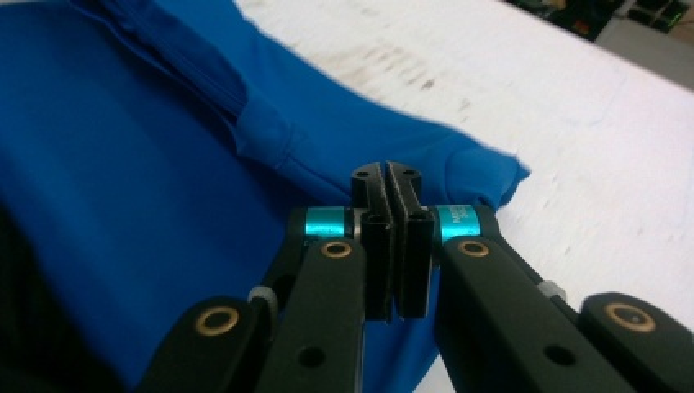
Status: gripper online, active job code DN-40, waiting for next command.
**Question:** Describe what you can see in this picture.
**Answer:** A black two-fingered gripper with its jaws nearly closed is in the foreground. Behind it, a piece of fabric with a seamed edge lies on a table whose surface has some scuffs and marks.

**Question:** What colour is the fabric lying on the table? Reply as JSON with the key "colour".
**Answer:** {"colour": "blue"}

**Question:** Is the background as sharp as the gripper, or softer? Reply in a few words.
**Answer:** Softer and slightly blurry.

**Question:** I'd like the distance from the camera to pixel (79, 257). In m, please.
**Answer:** 0.126 m

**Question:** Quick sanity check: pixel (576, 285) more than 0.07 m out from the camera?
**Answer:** Yep

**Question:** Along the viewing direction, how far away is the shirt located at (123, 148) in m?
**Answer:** 0.173 m

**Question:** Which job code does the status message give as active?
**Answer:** The active job code is DN-40.

